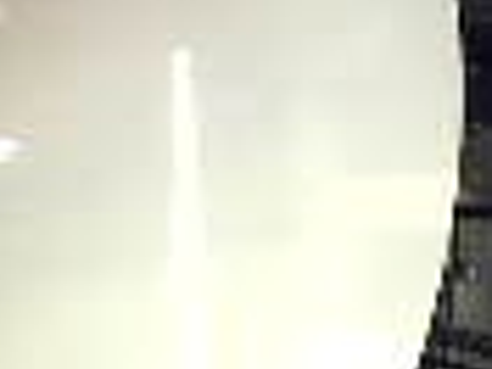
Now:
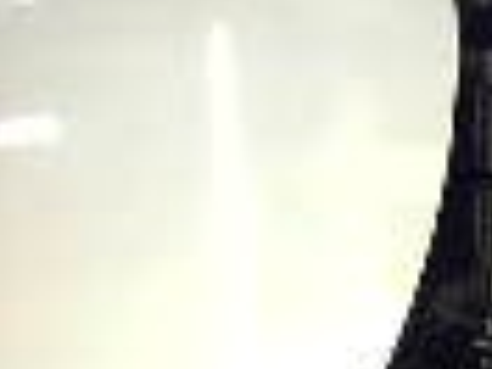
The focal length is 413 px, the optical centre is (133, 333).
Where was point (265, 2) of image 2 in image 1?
[246, 26]
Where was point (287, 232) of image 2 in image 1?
[262, 367]
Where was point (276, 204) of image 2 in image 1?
[249, 331]
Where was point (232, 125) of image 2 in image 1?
[187, 222]
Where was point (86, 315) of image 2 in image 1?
out of view
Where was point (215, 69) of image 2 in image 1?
[164, 132]
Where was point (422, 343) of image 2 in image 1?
out of view
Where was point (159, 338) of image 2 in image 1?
out of view
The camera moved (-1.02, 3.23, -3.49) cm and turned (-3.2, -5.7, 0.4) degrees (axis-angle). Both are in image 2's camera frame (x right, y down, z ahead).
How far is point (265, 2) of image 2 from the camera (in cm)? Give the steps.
Match in image 1: (246, 26)
Lens distortion: too large to triangulate
Depth ≈ 9.6 cm
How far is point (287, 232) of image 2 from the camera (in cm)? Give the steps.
Match in image 1: (262, 367)
Lens distortion: too large to triangulate
Depth ≈ 11.7 cm
